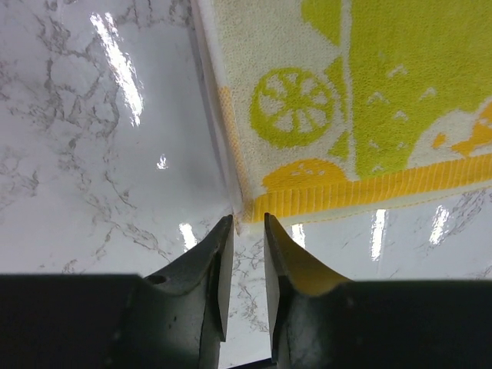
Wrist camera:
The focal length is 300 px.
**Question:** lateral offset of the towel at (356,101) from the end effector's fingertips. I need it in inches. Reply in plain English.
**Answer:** Probably 1.9 inches to the right.

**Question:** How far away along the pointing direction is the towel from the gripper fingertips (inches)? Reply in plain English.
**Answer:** About 1.4 inches.

